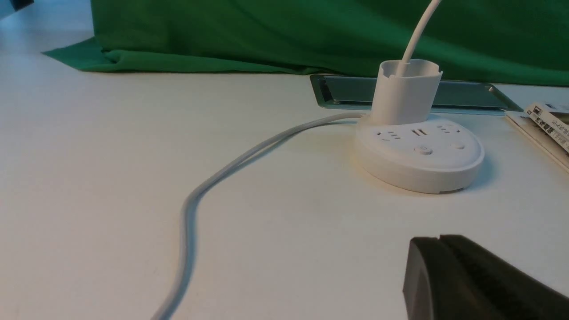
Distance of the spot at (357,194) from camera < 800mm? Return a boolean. true
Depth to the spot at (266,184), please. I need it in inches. Approximately 15.1in.
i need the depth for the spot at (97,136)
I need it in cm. The depth is 42.7cm.
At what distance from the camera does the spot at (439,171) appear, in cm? The depth is 37.8cm.
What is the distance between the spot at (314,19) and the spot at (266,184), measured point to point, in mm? roughly 306mm
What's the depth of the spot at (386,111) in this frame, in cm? 43.5cm or so.
